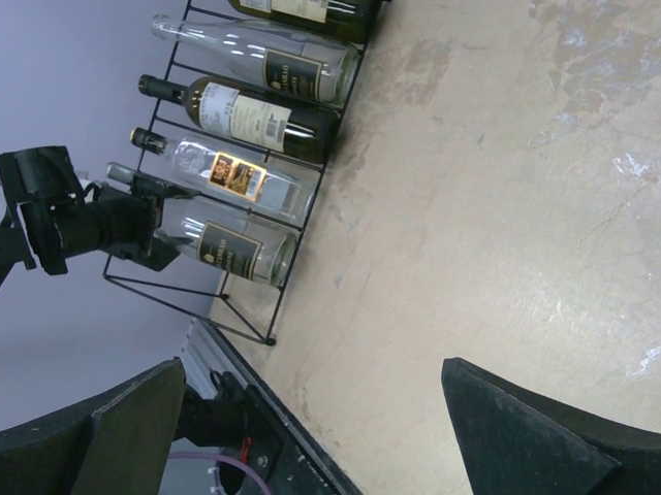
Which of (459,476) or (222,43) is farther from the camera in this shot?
(222,43)

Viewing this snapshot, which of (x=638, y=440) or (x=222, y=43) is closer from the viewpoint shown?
(x=638, y=440)

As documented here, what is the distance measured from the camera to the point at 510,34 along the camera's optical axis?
440mm

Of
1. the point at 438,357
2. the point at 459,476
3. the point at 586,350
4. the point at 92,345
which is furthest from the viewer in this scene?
the point at 92,345

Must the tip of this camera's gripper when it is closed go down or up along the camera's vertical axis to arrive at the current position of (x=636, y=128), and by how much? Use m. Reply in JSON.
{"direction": "up", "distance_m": 0.124}

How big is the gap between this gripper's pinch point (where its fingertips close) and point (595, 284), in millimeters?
266

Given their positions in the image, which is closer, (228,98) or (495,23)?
(495,23)

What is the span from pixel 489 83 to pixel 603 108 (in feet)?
0.403

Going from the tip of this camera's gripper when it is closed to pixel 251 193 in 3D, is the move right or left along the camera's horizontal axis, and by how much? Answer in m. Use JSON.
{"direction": "left", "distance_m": 0.100}

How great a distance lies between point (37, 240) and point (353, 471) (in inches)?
15.47

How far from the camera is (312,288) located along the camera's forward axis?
1.968 ft

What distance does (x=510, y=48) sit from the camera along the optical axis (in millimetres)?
436

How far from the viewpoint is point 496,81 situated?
17.30 inches

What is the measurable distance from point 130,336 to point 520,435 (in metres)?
0.855

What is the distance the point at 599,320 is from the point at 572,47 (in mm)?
231

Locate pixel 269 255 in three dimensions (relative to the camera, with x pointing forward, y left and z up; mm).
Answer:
(588, 81, -10)

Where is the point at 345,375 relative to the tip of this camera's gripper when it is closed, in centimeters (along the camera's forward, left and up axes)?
(36.2, -2.2, -10.8)

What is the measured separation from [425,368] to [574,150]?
228mm

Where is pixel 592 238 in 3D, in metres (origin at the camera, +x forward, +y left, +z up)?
(0.333, -0.193, 0.006)

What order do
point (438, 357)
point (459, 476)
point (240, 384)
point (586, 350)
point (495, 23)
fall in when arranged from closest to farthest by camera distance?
point (586, 350), point (459, 476), point (438, 357), point (495, 23), point (240, 384)

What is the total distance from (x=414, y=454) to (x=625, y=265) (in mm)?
239

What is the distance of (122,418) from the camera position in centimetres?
9.5

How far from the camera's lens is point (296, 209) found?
616 millimetres

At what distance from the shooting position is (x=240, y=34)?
0.609 meters

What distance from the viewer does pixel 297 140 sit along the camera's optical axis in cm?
59.0

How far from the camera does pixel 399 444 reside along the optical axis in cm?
42.7

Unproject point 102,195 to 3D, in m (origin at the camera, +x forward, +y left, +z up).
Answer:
(0.520, 0.269, 0.062)
